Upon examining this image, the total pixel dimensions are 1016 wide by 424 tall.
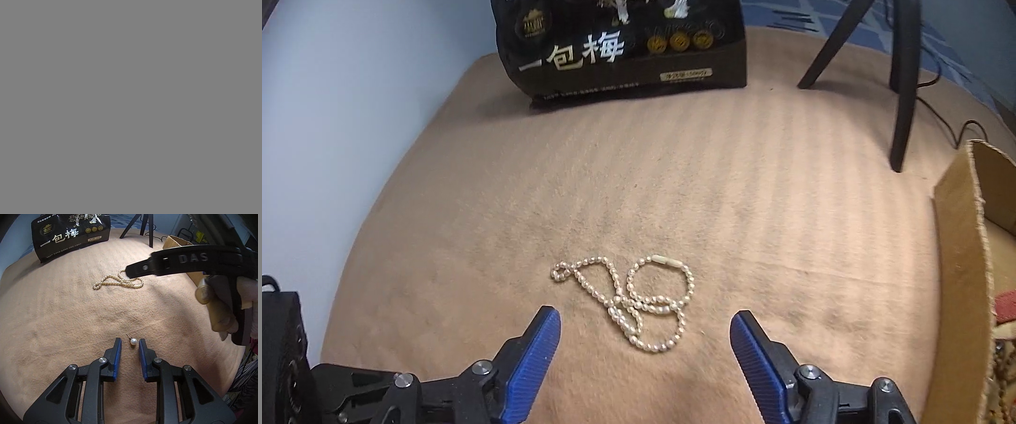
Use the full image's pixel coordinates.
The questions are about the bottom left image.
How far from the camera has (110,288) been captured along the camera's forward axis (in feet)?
0.545

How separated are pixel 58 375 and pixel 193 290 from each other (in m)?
0.323

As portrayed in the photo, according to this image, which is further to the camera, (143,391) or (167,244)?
(167,244)

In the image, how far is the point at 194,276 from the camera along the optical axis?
21.7cm

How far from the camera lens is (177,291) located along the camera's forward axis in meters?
0.194

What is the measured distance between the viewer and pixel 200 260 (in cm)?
4.8

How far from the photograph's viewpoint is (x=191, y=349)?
0.141 m

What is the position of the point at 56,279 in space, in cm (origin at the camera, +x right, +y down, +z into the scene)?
(-15.2, -7.6, 15.6)

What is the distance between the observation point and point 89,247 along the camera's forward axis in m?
0.223

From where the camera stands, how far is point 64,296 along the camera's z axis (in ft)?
0.470

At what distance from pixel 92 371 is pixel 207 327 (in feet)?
0.747

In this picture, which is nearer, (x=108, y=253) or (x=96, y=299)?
(x=96, y=299)

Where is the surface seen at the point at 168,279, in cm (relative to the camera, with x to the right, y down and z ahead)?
(9.0, -8.5, 20.7)

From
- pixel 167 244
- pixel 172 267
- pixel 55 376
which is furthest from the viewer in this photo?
pixel 167 244

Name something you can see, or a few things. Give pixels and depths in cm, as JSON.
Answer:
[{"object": "pearl earring", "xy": [133, 341], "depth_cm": 12.7}, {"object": "tan blanket", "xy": [64, 319], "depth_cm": 12.7}]

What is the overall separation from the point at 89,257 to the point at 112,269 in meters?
0.079

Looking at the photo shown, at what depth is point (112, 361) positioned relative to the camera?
0.078 m

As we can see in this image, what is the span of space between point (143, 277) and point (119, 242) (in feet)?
0.628
